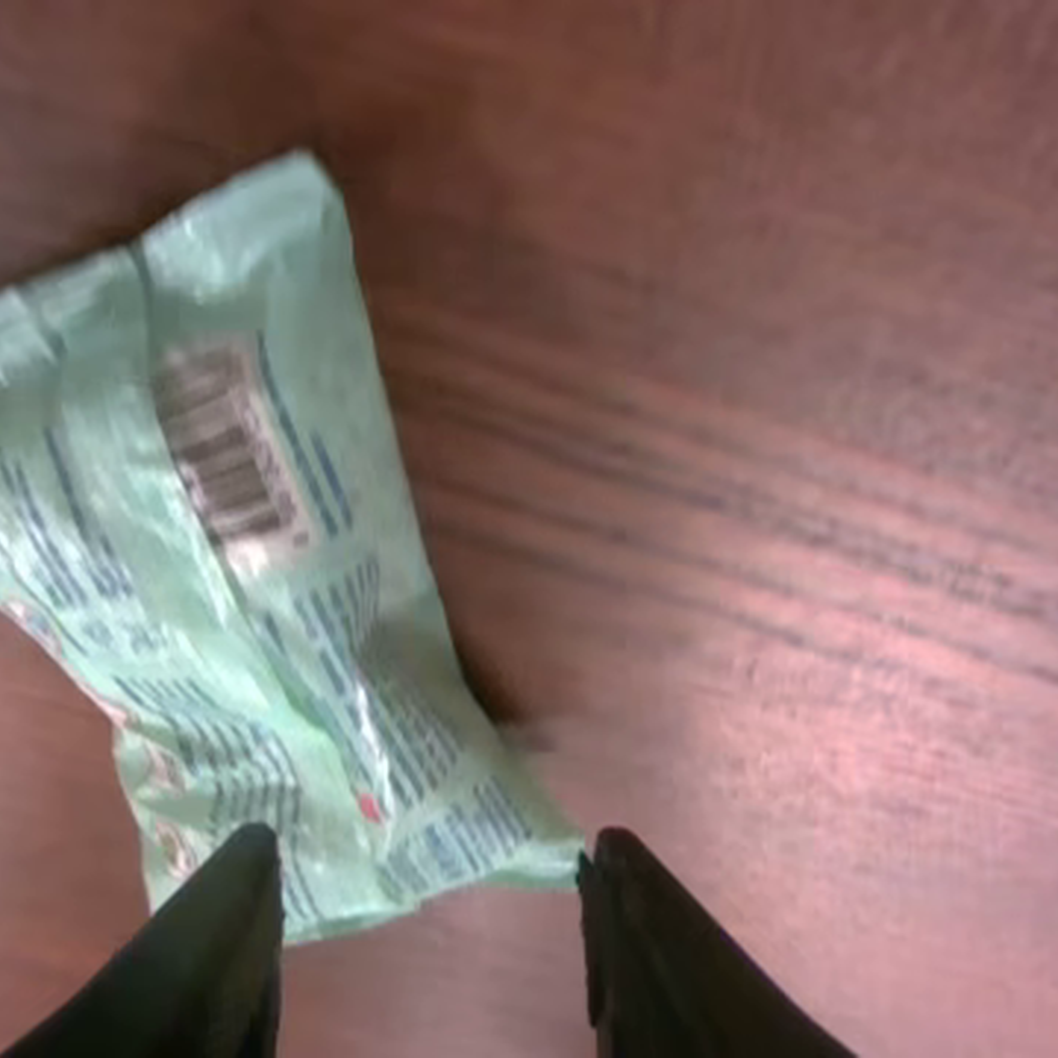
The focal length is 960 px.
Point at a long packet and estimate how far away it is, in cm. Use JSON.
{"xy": [116, 436], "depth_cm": 12.7}
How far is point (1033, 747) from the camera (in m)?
0.17
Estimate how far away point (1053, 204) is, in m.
0.12
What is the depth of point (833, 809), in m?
0.18
